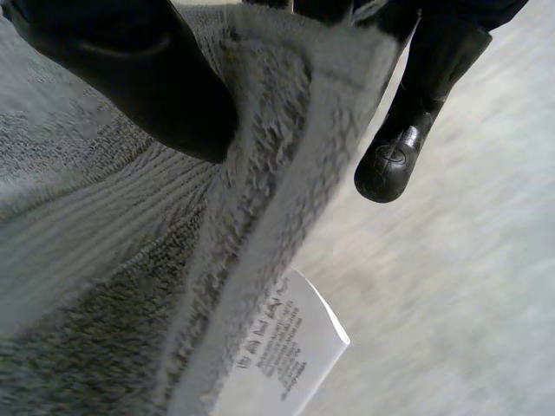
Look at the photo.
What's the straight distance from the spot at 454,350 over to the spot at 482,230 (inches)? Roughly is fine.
That's roughly 8in.
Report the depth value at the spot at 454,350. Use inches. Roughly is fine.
Its depth is about 20in.
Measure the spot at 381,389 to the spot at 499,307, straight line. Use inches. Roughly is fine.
Straight line: 9in.
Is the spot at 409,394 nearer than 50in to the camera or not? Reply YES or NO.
YES
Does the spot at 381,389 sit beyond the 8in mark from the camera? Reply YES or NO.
YES
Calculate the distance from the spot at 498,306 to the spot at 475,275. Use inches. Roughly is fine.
Just about 2in.
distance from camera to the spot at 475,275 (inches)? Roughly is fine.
The depth is 21in.
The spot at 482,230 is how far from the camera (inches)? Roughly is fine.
22in or so.
